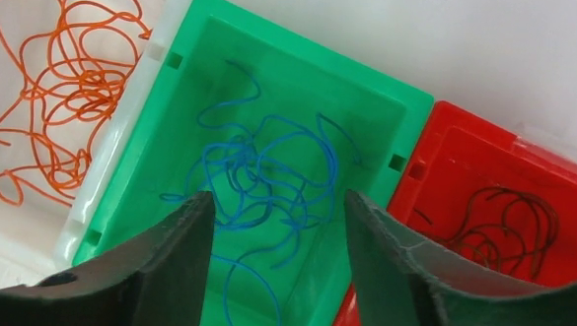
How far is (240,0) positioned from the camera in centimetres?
26.8

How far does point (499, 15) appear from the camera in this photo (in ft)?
0.888

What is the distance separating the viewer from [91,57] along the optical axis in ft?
0.852

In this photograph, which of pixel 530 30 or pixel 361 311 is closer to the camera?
pixel 361 311

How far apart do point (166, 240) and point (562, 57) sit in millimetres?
282

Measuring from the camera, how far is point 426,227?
10.59 inches

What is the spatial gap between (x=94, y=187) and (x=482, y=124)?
18.0 centimetres

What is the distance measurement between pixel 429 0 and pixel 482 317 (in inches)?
10.34

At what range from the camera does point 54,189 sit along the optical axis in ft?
0.876

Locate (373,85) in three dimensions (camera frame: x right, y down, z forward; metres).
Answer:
(0.039, -0.036, 0.194)

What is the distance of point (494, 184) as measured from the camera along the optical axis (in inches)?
10.18

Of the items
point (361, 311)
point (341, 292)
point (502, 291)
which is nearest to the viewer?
point (502, 291)

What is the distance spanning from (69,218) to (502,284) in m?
0.185

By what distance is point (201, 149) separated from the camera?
0.268 meters

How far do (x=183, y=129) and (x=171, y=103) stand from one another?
46 mm

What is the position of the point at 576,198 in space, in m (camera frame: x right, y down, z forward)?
(0.142, 0.017, 0.211)

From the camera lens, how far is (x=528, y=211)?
252 millimetres

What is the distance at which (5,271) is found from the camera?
0.895ft

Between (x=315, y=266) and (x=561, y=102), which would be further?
(x=561, y=102)

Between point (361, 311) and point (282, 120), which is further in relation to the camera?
point (282, 120)

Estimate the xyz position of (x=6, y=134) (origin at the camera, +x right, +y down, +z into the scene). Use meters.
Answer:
(-0.176, -0.018, 0.261)

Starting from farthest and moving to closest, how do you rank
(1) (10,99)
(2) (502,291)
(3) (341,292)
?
(1) (10,99), (3) (341,292), (2) (502,291)

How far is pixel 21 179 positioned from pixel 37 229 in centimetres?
3.8
